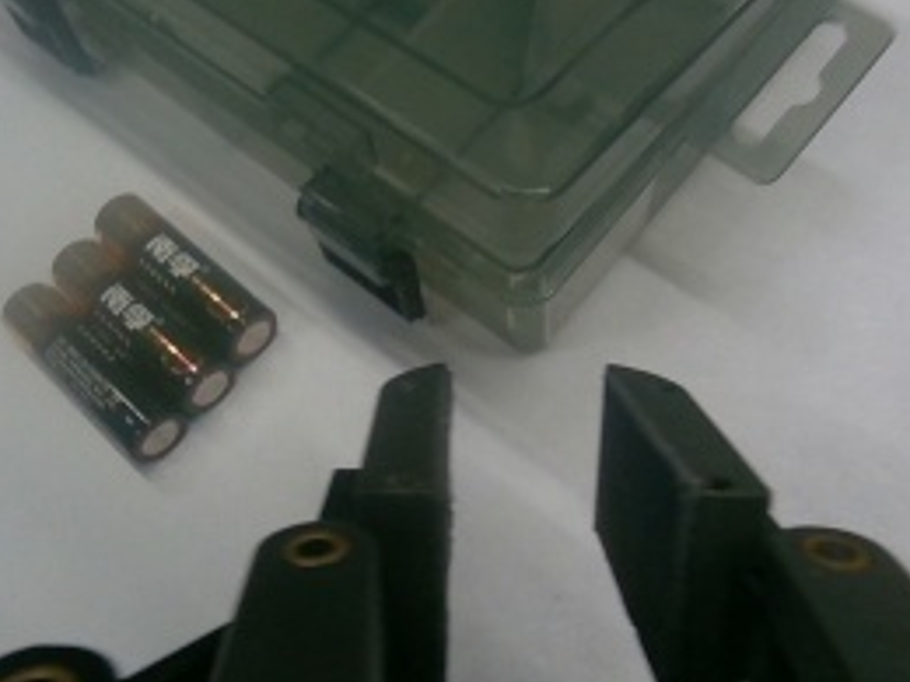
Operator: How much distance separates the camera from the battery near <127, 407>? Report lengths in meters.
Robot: Approximately 0.158 m.
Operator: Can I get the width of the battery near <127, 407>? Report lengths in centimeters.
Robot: I'd estimate 1.2 cm.
